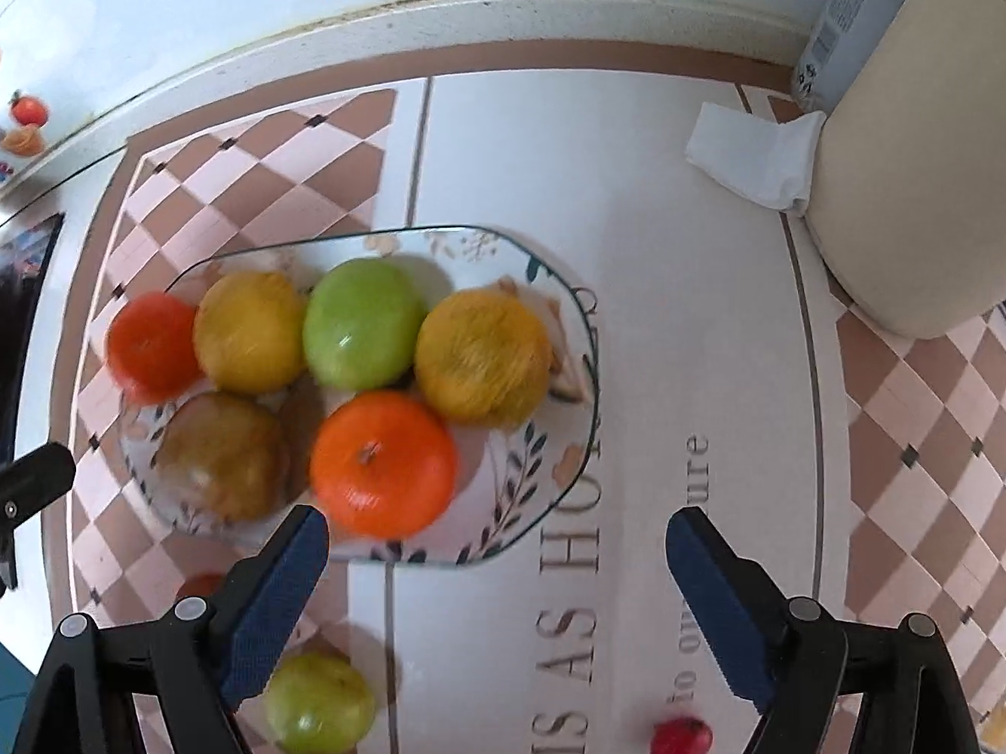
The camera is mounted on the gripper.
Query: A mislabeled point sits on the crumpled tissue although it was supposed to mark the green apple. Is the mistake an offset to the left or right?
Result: right
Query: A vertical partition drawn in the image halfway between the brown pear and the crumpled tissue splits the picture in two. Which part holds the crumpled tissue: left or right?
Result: right
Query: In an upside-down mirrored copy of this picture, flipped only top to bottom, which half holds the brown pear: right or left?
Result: left
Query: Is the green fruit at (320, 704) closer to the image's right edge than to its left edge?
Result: no
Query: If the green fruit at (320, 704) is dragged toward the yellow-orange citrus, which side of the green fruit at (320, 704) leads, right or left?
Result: right
